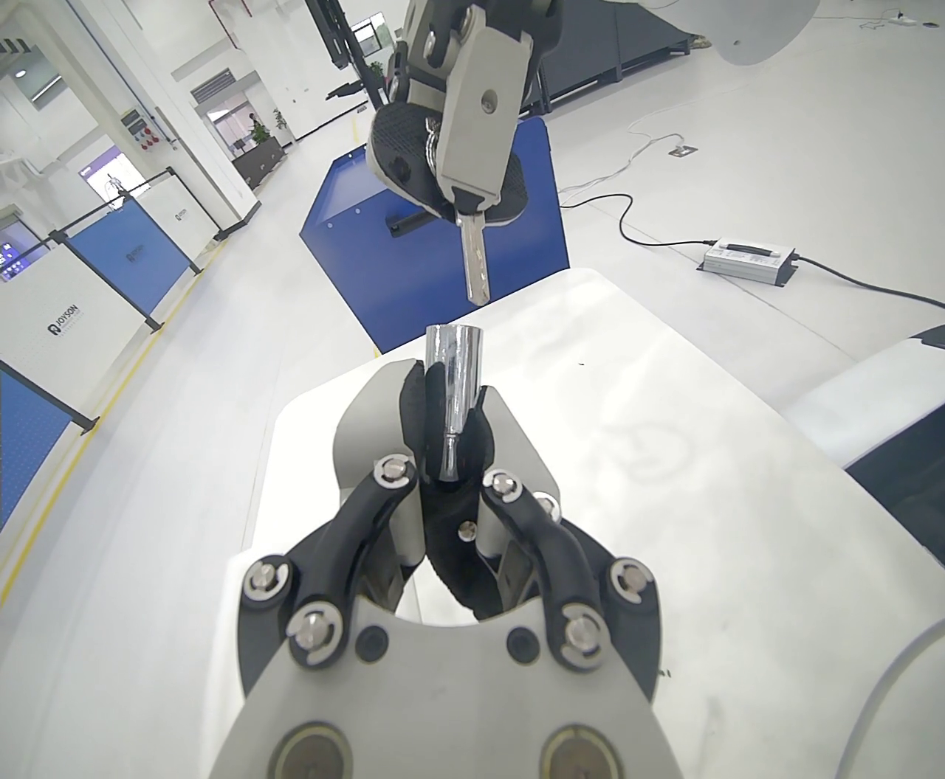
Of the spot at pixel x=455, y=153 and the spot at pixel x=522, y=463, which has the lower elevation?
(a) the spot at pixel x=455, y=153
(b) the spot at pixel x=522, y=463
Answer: b
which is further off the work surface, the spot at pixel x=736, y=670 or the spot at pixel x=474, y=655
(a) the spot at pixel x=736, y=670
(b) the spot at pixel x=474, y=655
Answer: b
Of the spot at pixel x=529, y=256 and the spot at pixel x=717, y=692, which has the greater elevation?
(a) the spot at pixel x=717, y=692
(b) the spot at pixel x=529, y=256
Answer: b
